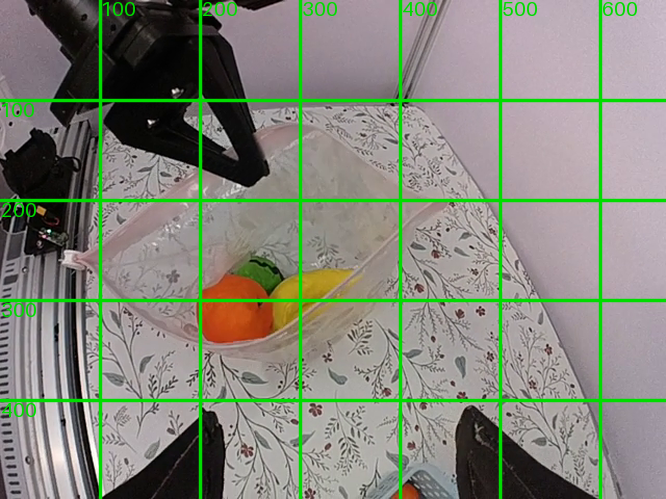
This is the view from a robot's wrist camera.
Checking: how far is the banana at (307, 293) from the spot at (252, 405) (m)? 0.154 meters
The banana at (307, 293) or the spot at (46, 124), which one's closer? the banana at (307, 293)
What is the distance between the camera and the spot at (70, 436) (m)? 0.302 meters
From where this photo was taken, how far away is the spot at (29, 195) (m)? 0.382 meters
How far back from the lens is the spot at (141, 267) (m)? 0.189 meters
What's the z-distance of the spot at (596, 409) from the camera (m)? 0.452 meters
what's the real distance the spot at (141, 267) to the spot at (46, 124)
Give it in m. 0.660 meters
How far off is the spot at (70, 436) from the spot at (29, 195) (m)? 0.339 meters
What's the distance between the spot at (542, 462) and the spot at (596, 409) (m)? 0.163 meters
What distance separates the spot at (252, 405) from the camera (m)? 0.382 meters
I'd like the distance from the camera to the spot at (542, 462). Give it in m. 0.392 meters
